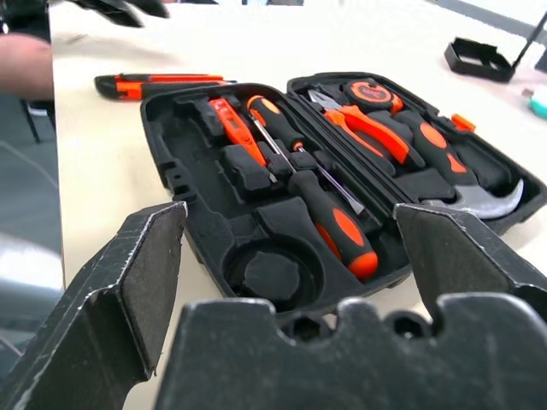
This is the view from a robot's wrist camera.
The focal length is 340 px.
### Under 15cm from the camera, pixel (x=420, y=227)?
yes

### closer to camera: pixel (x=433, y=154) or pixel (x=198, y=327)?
pixel (x=198, y=327)

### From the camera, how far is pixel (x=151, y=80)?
35.5cm

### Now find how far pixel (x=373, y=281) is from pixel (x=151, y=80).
30.2cm

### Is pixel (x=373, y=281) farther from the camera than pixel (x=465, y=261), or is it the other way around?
pixel (x=373, y=281)

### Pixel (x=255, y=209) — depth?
22.9cm

